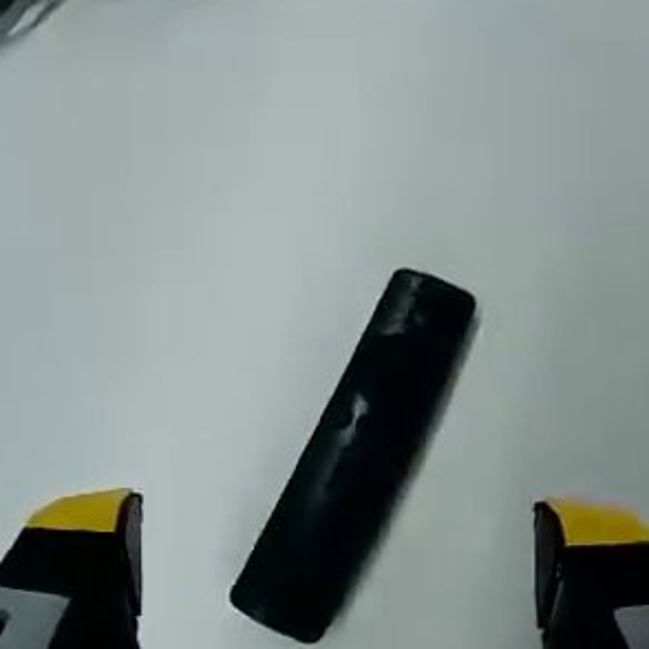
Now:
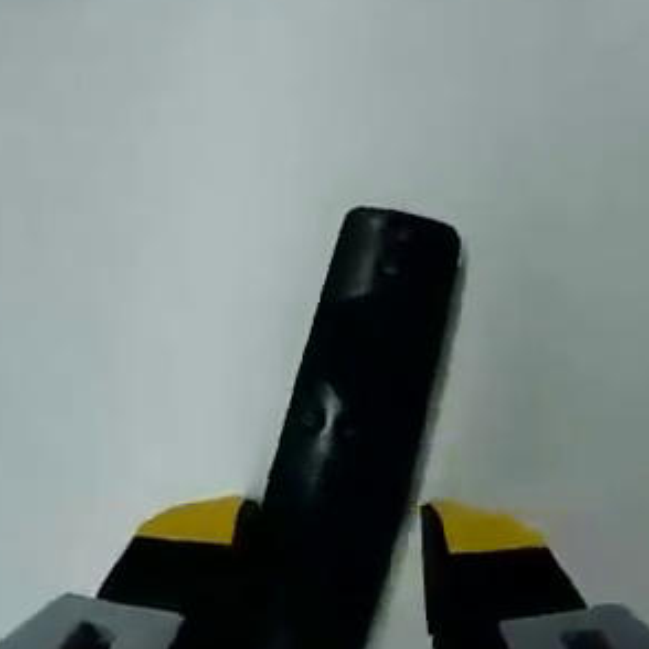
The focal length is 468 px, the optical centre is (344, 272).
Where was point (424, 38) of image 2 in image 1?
[470, 128]
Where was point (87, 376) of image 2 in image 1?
[165, 365]
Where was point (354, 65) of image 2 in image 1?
[410, 146]
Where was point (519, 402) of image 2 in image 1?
[503, 430]
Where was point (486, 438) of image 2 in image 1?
[473, 453]
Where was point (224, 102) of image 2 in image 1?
[301, 163]
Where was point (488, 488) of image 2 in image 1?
[470, 493]
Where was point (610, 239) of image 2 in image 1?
[597, 312]
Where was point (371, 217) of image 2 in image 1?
[412, 278]
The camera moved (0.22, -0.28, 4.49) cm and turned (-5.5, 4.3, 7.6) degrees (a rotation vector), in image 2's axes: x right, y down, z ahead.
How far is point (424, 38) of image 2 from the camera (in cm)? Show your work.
Match in image 1: (470, 128)
Lens distortion: too large to triangulate
Depth ≈ 18.9 cm
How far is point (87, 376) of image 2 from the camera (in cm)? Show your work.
Match in image 1: (165, 365)
Lens distortion: too large to triangulate
Depth ≈ 13.9 cm
